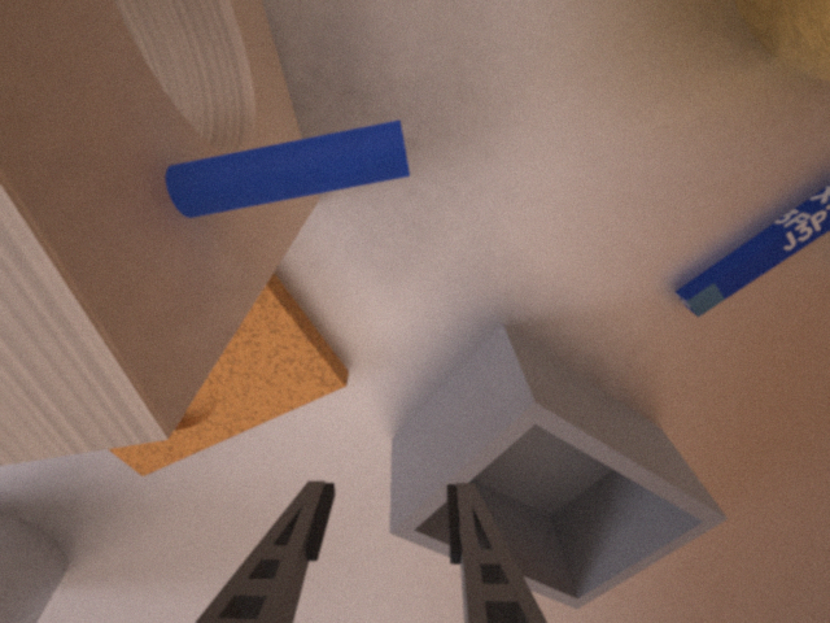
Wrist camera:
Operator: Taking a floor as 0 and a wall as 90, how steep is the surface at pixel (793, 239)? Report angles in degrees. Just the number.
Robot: 1
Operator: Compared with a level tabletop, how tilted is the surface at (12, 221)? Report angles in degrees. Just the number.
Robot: 0
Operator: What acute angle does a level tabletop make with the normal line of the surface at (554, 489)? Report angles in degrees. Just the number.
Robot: 90
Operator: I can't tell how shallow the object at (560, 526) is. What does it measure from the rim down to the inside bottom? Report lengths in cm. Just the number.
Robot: 3.9
